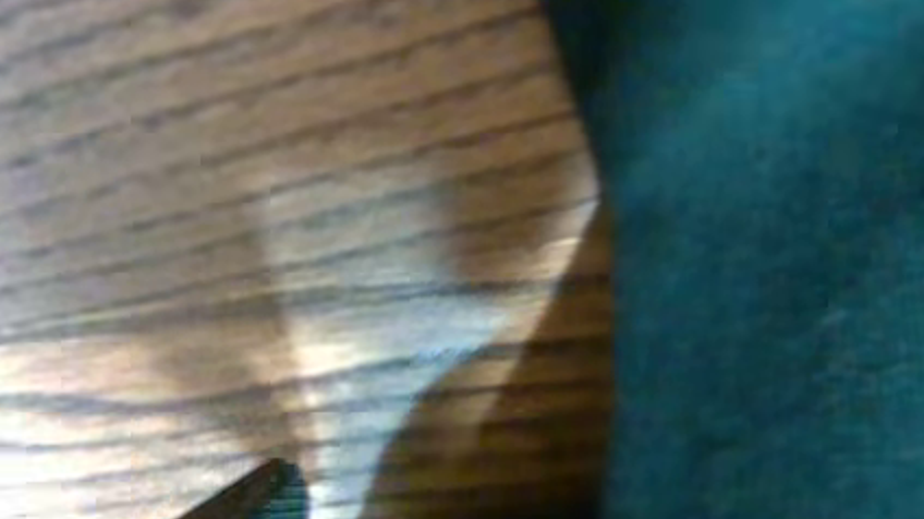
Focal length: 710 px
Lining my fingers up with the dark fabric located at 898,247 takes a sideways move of 3 cm to the right.
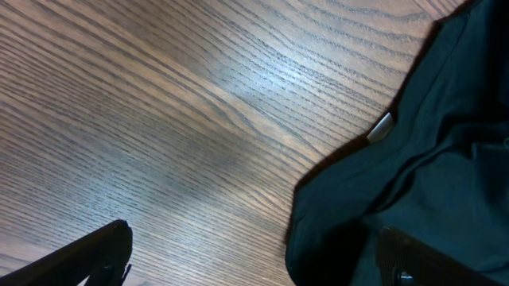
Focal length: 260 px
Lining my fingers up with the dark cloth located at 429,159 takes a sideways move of 15 cm to the right.
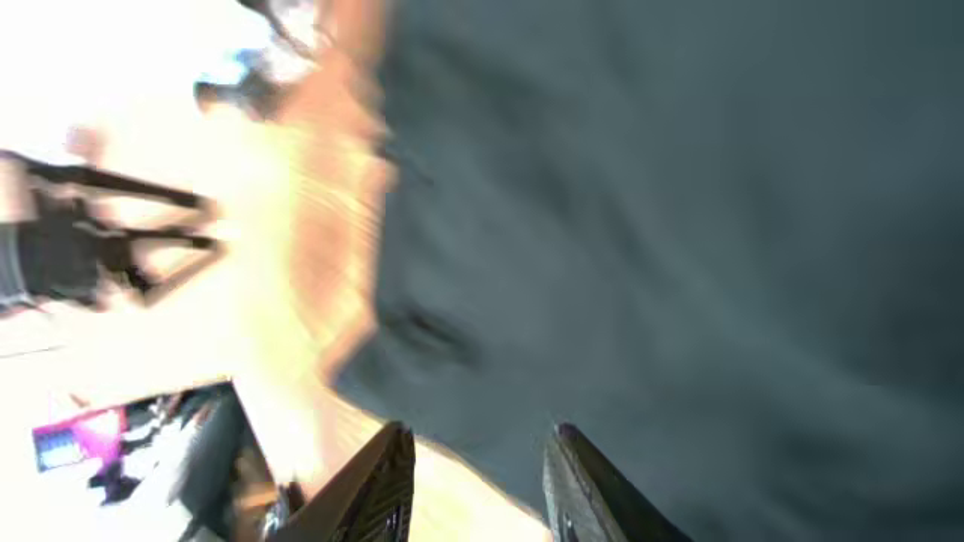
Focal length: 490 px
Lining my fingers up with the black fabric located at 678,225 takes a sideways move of 7 cm to the right.
